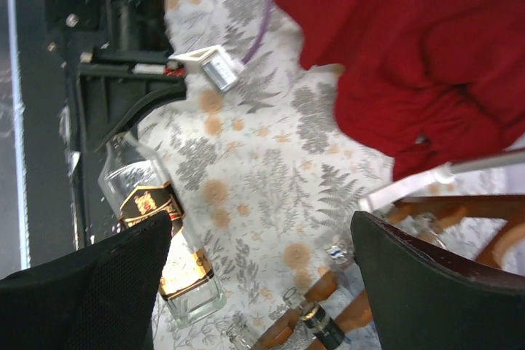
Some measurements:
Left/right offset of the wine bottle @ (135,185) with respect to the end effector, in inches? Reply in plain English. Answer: Seen from the wrist camera, the wine bottle @ (135,185) is offset from the fingertips by 5.2 inches left.
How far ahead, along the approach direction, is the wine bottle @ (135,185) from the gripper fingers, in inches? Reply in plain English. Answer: Along the gripper's pointing direction, the wine bottle @ (135,185) lies ahead of the fingertips by 4.8 inches.
